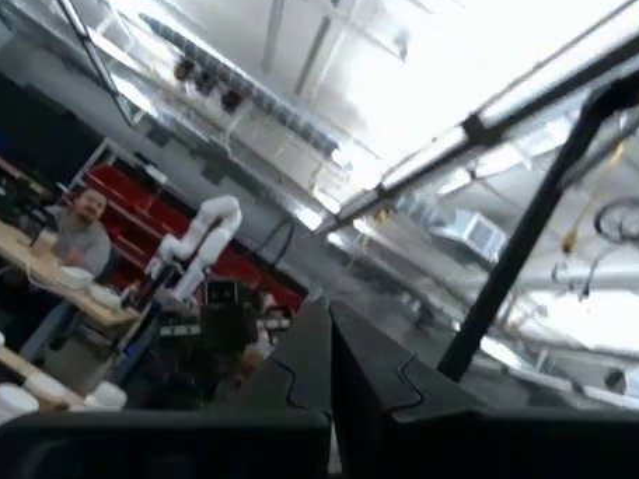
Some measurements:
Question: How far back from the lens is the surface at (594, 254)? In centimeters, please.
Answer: 349.0cm

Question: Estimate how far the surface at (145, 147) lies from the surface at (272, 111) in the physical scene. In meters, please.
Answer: 1.353m

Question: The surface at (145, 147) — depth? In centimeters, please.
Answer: 420.8cm

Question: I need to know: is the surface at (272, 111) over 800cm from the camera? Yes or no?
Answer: no

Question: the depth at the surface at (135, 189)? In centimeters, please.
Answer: 404.1cm

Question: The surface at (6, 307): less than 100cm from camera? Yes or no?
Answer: no

